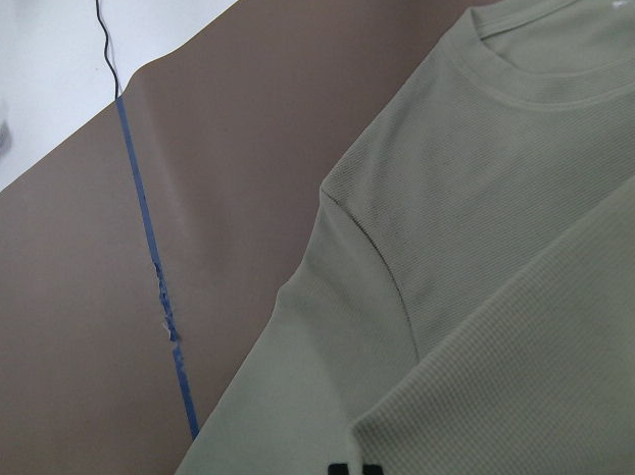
The camera sees the spot at (105,58) at a depth of 71.9 cm.
From the viewpoint of this photo, the spot at (431,433) is 17.4 cm away.
From the camera's viewpoint, the farther of the spot at (26,130) and the spot at (564,199) is the spot at (26,130).
